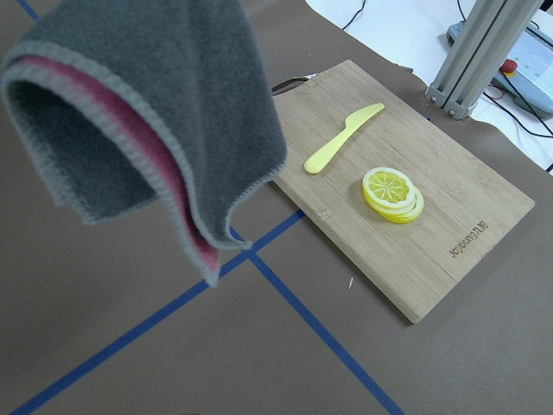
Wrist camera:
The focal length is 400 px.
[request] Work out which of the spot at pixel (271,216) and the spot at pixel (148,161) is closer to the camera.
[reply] the spot at pixel (148,161)
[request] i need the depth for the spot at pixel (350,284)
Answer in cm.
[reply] around 41.8 cm
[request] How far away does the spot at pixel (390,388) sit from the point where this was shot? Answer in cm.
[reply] around 36.3 cm
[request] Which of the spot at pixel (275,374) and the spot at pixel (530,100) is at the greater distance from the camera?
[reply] the spot at pixel (530,100)
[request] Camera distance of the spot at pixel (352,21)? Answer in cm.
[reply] around 91.6 cm
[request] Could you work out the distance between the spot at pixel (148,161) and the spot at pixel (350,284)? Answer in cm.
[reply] around 31.9 cm
